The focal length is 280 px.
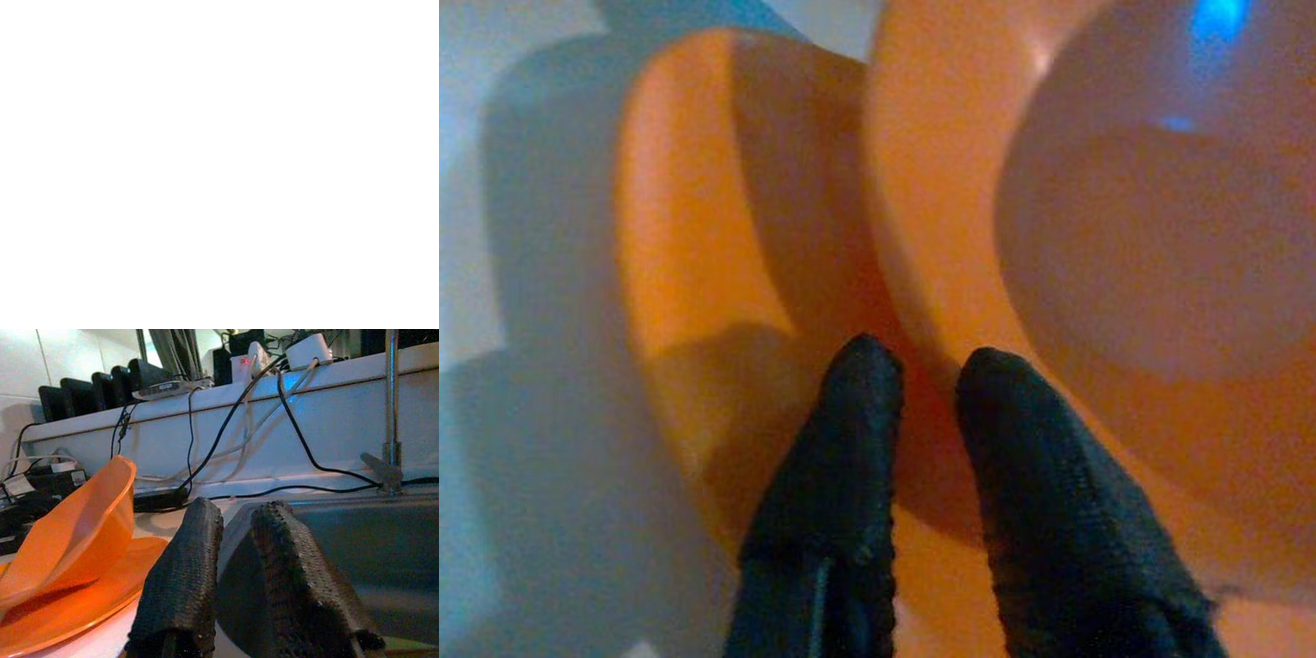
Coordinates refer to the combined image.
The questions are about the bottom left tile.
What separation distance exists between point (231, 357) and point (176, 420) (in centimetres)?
18.3

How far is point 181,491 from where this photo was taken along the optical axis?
1.995 ft

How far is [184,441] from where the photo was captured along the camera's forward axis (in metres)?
0.615

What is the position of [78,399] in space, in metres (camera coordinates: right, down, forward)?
(-0.383, -0.250, 0.743)

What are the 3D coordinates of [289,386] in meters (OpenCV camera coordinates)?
(0.129, -0.191, 0.498)

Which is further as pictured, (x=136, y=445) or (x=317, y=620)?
(x=136, y=445)

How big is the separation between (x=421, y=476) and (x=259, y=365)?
36.3 cm

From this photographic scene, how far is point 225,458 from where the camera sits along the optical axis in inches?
23.82

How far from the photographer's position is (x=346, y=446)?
0.520 metres

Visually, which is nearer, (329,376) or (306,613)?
(306,613)

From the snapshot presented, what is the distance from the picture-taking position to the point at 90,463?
0.730 meters

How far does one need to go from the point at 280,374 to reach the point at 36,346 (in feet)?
2.565

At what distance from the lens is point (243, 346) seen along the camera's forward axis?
57.8 centimetres

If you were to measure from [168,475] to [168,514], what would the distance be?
12.7 centimetres

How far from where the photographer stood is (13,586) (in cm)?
30.8

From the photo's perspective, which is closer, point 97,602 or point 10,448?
point 97,602

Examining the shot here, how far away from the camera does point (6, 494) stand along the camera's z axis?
0.644m
